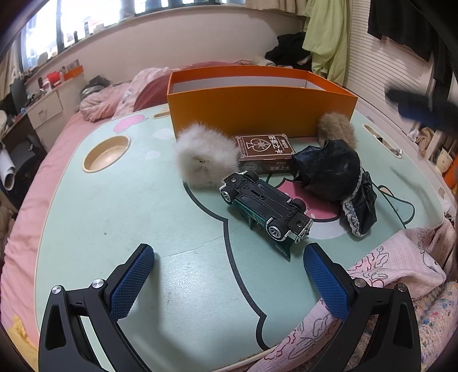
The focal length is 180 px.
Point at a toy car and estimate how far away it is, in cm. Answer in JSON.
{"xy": [265, 205], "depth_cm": 11.0}
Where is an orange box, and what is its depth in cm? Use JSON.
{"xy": [258, 109], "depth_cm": 16.0}
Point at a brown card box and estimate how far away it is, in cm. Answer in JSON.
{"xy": [265, 154], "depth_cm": 15.0}
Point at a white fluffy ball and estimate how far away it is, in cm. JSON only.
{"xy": [205, 157], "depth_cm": 12.5}
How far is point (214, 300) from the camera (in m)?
0.093
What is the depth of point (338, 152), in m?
0.107
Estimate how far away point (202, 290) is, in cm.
9.7
